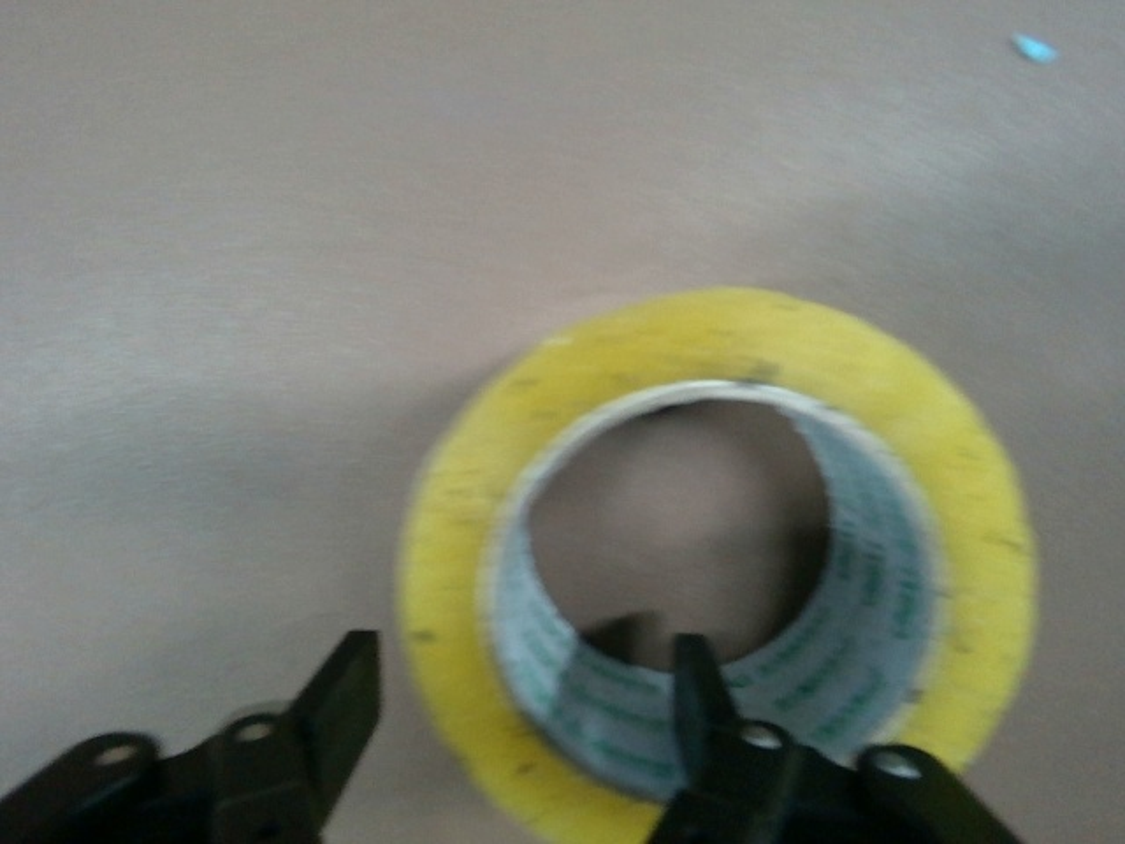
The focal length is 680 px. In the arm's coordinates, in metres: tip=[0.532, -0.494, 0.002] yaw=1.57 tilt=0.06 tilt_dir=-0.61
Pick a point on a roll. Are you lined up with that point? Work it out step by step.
Roll: at (712, 563)
Going straight down, the gripper lands at: (525, 687)
Offset right in the picture ~ 0.046 m
Offset up in the picture ~ 0.029 m
Picture right, in the arm's axes = (cos(yaw), sin(yaw)) = (cos(1.57), sin(1.57)) = (0.001, 1.000)
Picture up, in the arm's axes = (-sin(yaw), cos(yaw)) = (-1.000, 0.001)
Move = offset right * picture right + offset up * picture up = 0.046 * (0.001, 1.000) + 0.029 * (-1.000, 0.001) = (-0.029, 0.046) m
Goal = tip + move = (0.532, -0.494) + (-0.029, 0.046) = (0.503, -0.448) m
Distance to move = sqrt((-0.029)**2 + 0.046**2) = 0.054 m
Lined up (within 0.02 m)? 0.054 >= 0.02, so no
